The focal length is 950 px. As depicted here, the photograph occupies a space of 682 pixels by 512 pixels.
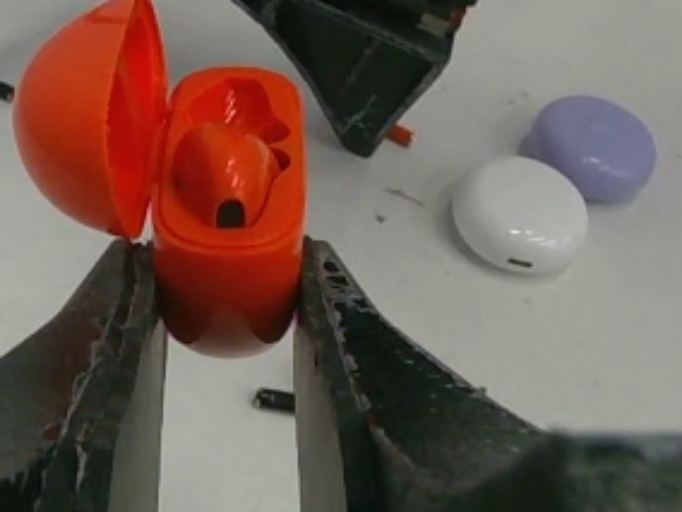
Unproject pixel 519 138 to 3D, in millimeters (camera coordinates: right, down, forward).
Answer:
(74, -50, 403)

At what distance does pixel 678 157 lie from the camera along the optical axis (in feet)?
1.354

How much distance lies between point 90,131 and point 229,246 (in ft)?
0.074

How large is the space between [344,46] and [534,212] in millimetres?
91

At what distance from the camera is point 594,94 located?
0.430m

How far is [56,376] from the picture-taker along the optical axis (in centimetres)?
9.0

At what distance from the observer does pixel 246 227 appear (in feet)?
0.395

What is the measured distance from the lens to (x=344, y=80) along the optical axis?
13.57 inches

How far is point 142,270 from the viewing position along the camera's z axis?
0.125 m

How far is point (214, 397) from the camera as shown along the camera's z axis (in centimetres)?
30.1

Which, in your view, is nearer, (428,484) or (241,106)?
(428,484)

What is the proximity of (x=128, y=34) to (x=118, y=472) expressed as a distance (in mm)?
67

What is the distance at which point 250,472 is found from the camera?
0.944 feet

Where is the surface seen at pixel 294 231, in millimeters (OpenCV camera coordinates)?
(-6, -3, 121)

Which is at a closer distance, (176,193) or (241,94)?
(176,193)

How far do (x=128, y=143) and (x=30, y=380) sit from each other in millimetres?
45

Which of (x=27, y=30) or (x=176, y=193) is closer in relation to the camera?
(x=176, y=193)

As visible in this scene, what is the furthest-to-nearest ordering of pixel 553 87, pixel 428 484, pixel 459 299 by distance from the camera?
pixel 553 87 → pixel 459 299 → pixel 428 484

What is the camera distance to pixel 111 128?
0.383 feet

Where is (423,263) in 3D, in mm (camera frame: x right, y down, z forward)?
(29, 2, 351)

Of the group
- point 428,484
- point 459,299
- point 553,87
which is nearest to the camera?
point 428,484

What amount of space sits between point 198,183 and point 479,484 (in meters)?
0.084

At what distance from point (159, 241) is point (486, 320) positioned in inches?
9.17
